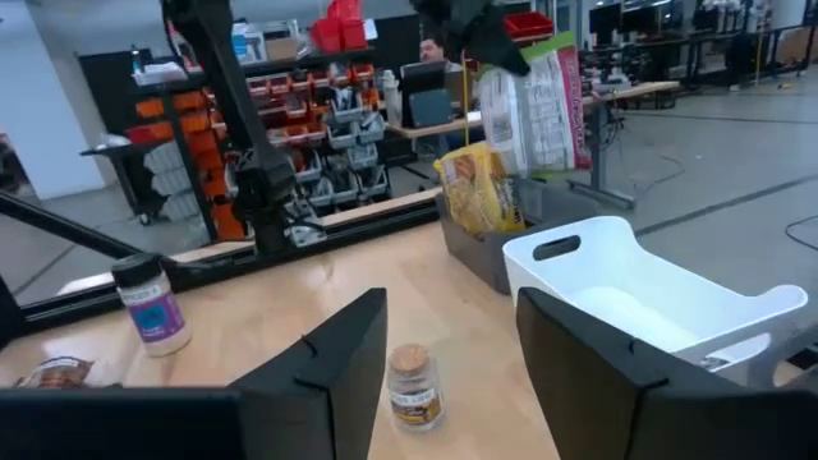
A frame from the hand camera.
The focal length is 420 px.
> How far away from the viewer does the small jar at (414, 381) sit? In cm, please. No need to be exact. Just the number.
30
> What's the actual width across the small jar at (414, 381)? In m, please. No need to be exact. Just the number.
0.04
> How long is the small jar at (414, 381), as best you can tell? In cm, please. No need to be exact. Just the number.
6
